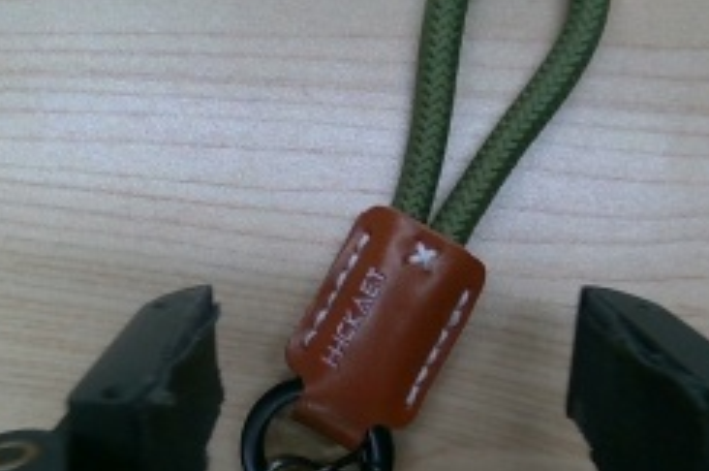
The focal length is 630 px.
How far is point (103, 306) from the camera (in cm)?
11.8
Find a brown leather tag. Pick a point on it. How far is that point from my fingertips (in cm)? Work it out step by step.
Where the fingertips would meet: at (394, 332), depth ≈ 11.2 cm
Brown leather tag: at (382, 324), depth ≈ 10.5 cm
Ahead = object depth - fingertip depth = 10.5 - 11.2 = -0.7 cm
Right of the fingertips ≈ -0.3 cm
Down from the fingertips ≈ -0.2 cm
Distance = √(ahead² + right² + down²) = √((-0.7)² + (-0.3)² + (-0.2)²) = 0.8 cm
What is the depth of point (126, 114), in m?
0.117
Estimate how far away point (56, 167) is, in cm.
11.7
